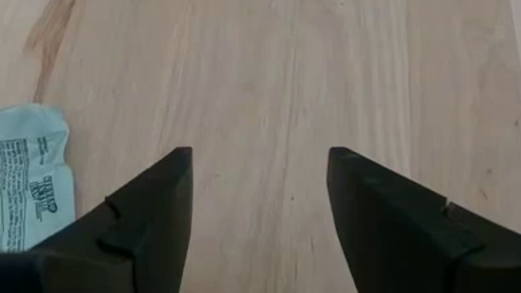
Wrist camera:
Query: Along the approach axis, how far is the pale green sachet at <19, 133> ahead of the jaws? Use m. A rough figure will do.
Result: Estimated 0.04 m.
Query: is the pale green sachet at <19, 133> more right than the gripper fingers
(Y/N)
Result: N
